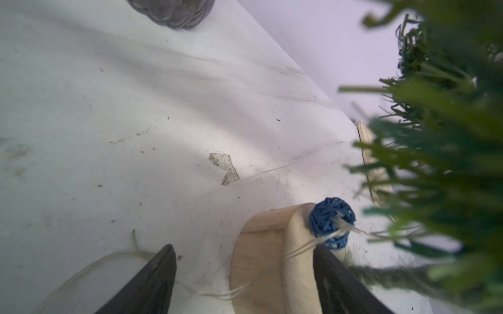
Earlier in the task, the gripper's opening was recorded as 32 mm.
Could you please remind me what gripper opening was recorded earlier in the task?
The gripper opening recorded earlier was 32 mm.

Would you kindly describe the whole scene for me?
The view looks across a pale, slightly marked surface, with two dark gripper fingertips at the bottom edge. Between and beyond them are a light wooden piece with a curved edge and a small blue textured object, with pale strands crossing the view. Blurry green bristly material fills much of the right side, and part of a dark grey object shows at the top left.

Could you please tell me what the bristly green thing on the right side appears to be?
It appears to be artificial greenery, like a piece of a fake pine branch or garland.

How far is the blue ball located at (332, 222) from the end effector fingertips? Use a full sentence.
Right now, the blue ball located at (332, 222) is 5.5 centimeters from the gripper tips.

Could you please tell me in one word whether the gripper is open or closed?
Open

